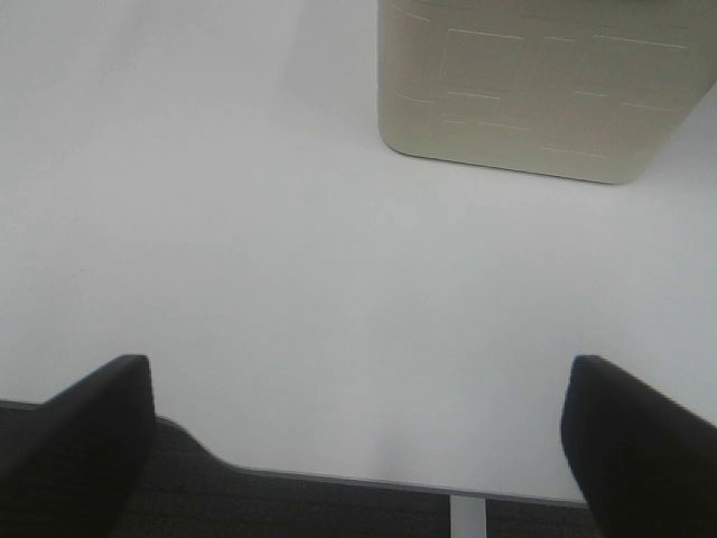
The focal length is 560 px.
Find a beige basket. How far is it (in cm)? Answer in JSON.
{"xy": [538, 90], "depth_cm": 30.9}
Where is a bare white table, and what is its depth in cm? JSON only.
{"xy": [280, 224], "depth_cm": 35.7}
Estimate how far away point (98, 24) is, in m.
0.46
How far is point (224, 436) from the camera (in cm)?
28.7
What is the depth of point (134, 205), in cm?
36.3
